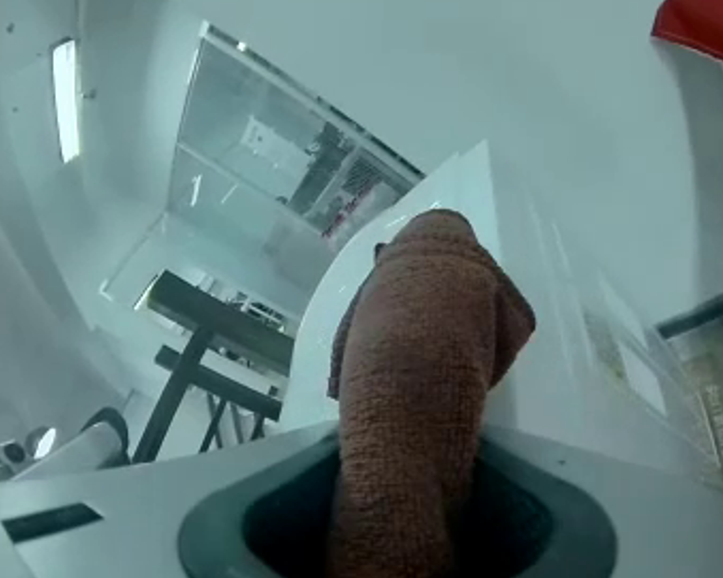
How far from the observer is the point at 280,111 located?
2560mm

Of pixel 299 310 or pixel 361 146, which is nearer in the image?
pixel 361 146

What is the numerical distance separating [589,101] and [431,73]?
0.209m

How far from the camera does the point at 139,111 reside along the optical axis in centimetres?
269.1

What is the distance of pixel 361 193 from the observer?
9.441 feet

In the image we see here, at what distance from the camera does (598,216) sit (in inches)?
17.15

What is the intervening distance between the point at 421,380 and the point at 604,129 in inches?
18.21

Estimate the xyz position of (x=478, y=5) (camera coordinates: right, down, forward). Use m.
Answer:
(0.125, -0.319, 0.269)

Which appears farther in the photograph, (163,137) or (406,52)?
(163,137)

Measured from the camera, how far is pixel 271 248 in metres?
4.034

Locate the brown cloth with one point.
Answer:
[423,333]

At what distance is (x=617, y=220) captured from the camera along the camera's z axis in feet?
1.403

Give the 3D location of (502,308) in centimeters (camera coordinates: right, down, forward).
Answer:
(4.6, 0.7, 10.0)

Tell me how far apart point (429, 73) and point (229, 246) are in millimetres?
4331

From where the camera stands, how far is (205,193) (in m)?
3.567

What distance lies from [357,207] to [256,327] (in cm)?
173.5

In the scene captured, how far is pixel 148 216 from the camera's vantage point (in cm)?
390.9

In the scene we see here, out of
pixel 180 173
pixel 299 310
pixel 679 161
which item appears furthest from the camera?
pixel 299 310
